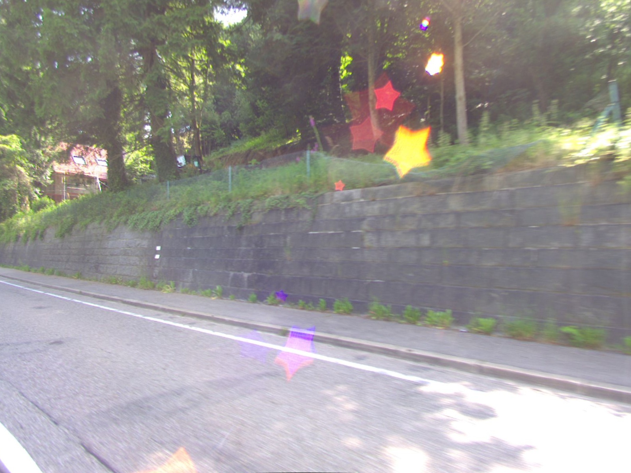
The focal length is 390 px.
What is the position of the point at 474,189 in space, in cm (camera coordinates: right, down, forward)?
(254, -73, 635)

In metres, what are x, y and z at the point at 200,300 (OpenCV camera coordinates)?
(-3.03, 1.65, 10.36)

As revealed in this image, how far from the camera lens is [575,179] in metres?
5.58

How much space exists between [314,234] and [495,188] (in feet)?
11.9

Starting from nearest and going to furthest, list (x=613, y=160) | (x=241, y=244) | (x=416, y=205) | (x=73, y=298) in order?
(x=613, y=160), (x=416, y=205), (x=241, y=244), (x=73, y=298)

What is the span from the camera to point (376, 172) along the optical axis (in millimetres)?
8006

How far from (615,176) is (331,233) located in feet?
15.2

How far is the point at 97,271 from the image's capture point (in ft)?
50.2

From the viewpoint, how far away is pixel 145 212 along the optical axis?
545 inches

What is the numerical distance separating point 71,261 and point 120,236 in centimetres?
494

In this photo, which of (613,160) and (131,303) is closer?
(613,160)

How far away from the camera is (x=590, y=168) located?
544cm

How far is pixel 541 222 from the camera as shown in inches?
225

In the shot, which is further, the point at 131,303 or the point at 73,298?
the point at 73,298

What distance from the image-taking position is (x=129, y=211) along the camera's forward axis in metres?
14.7

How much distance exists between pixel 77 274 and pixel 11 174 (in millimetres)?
25831

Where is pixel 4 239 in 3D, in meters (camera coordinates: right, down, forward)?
(-25.12, 0.27, 31.26)

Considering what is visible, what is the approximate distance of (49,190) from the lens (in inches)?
1761

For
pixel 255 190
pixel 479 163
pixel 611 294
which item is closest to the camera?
pixel 611 294

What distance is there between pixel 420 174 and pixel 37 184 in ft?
146

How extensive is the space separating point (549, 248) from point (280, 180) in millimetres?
6341

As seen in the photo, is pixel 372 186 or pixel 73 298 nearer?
pixel 372 186

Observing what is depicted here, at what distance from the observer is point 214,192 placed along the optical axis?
39.3 feet
